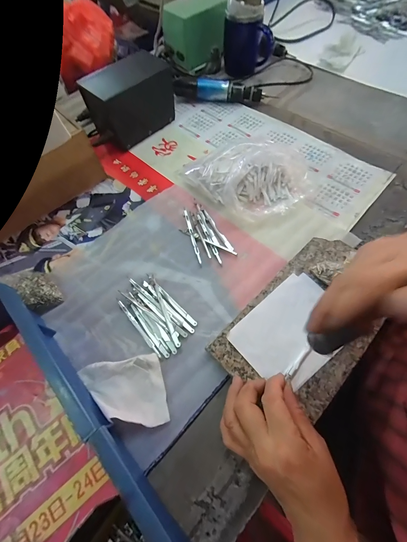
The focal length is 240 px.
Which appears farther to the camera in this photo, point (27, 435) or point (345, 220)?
point (345, 220)

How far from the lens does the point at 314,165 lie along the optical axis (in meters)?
0.456

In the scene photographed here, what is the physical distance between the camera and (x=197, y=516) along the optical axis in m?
0.240

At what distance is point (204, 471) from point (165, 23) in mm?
911

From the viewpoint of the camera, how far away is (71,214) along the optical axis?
0.430 metres

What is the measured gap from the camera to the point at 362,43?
663 mm

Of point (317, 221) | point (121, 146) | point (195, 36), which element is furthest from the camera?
point (195, 36)

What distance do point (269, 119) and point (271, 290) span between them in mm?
420

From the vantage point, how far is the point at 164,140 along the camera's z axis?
51.0 cm

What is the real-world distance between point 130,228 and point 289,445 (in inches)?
14.23

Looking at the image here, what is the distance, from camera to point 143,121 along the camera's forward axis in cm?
49.6

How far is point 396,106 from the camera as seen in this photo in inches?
20.34

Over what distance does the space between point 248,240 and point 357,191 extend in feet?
0.735

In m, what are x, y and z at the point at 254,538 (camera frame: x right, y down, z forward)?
(0.094, 0.490, 0.433)

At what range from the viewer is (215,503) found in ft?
0.802

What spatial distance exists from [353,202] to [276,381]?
339mm

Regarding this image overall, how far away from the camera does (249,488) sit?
0.819 ft

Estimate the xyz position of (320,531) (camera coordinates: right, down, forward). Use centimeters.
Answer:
(9.3, 20.8, 18.9)

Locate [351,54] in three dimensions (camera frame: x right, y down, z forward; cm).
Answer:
(39.7, -58.0, 63.4)

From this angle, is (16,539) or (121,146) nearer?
(16,539)

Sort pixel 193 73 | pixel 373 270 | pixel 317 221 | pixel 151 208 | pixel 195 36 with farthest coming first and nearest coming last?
pixel 193 73 → pixel 195 36 → pixel 151 208 → pixel 317 221 → pixel 373 270

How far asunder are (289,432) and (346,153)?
19.39 inches
